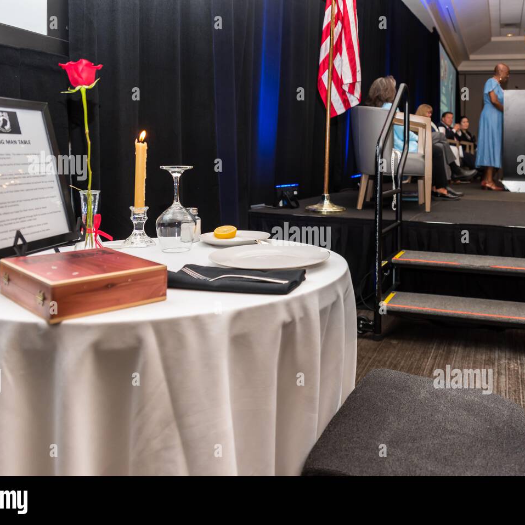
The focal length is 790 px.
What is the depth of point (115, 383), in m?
1.29
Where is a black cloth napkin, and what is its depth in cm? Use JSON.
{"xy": [236, 282], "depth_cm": 143.0}
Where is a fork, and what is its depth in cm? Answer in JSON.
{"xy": [214, 279], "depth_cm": 145.3}
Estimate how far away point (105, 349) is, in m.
1.26
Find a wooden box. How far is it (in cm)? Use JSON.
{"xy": [82, 282], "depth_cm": 125.5}
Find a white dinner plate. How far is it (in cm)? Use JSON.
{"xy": [269, 257], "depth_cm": 164.5}
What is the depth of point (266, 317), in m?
1.36
